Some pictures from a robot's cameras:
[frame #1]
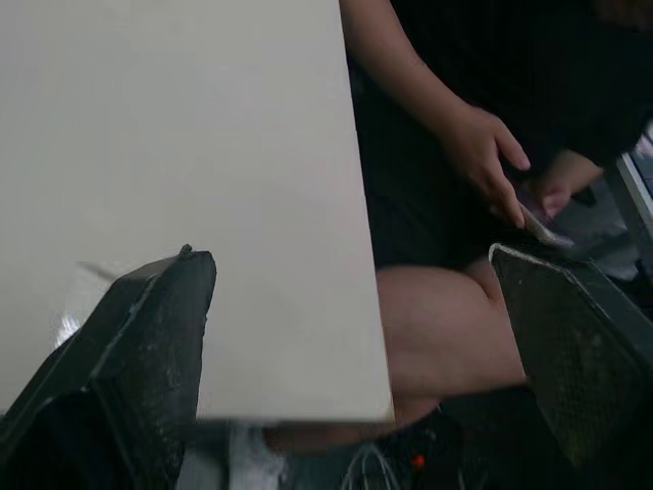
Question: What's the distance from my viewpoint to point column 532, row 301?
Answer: Approx. 8.3 centimetres

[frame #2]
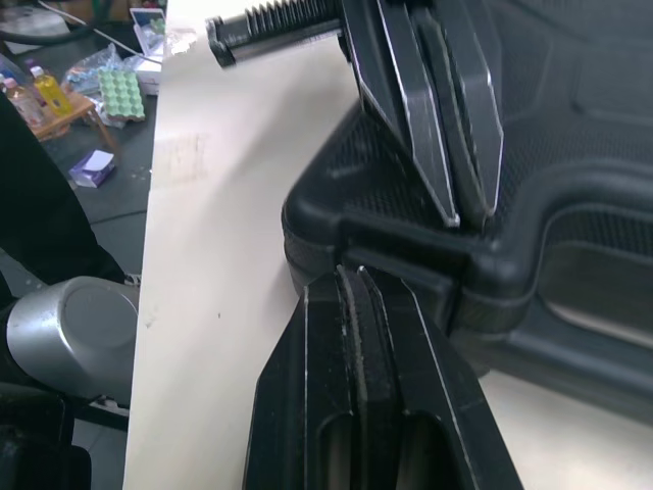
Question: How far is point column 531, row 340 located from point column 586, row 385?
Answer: Approx. 1.5 centimetres

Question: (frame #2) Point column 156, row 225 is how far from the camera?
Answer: Approx. 18.4 centimetres

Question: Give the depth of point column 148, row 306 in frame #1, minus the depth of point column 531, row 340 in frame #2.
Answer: -2.2 centimetres

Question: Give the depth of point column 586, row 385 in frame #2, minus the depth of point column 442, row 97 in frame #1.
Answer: -42.5 centimetres

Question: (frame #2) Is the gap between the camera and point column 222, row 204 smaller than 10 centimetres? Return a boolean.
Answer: False

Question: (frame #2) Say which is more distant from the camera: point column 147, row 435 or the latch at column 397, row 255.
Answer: Point column 147, row 435

